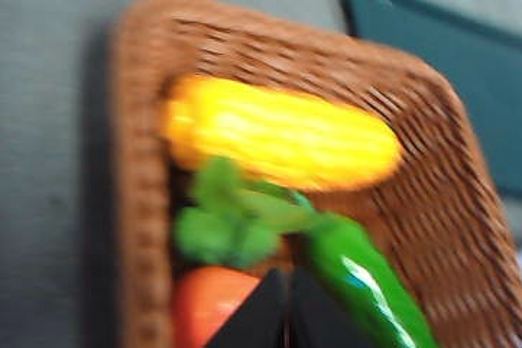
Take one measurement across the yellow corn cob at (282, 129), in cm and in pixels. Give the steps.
Actual size ~ 4.2 cm
Edges: (273, 182), (289, 92)
Size in pixels = sqrt((289 - 273)**2 + (182 - 92)**2) = 91 px
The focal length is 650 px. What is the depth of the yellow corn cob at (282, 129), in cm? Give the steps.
Distance = focal length * actual size / size in pixels = 650 * 4.2 / 91 = 30.0 cm
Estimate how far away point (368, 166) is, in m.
0.33
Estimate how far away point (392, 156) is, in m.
0.34
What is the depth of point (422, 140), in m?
0.36
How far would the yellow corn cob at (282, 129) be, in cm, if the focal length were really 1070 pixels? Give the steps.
Distance = focal length * actual size / size in pixels = 1070 * 4.2 / 91 = 49.4 cm
